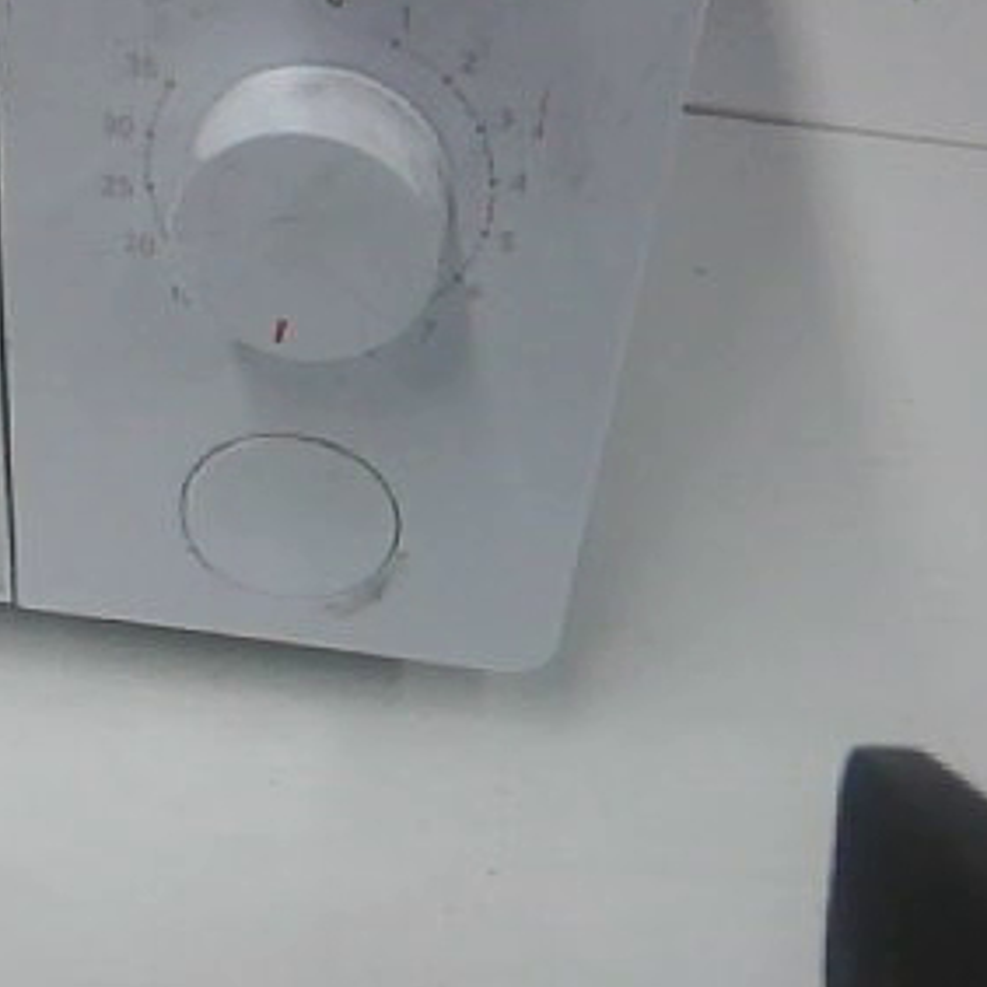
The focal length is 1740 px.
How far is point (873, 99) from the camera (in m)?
0.517
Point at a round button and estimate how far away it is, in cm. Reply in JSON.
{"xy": [295, 519], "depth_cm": 27.9}
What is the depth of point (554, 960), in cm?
27.3
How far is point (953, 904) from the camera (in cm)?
10.1
